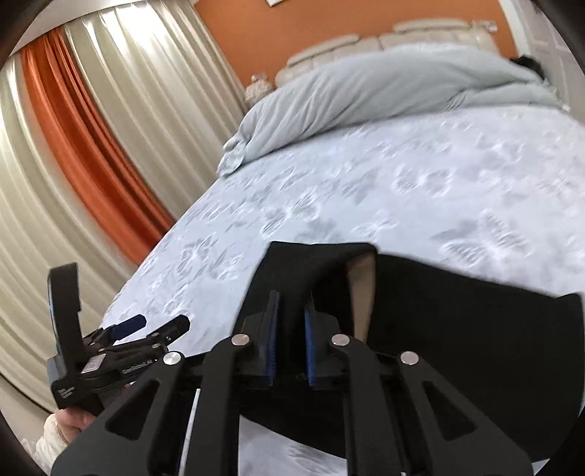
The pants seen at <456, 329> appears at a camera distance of 6.5 inches.
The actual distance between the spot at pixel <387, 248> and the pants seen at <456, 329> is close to 6.1 inches.
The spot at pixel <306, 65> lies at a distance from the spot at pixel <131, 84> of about 51.9 inches.
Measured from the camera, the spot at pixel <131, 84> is 39.4 inches away.
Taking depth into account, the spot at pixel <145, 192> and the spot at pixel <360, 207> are 52.7 inches apart.
